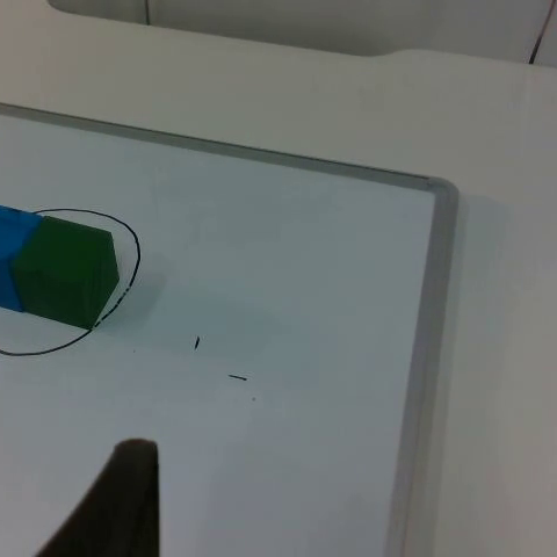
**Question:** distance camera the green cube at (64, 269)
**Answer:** 43.7 centimetres.

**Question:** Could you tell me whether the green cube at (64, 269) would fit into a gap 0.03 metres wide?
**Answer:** No.

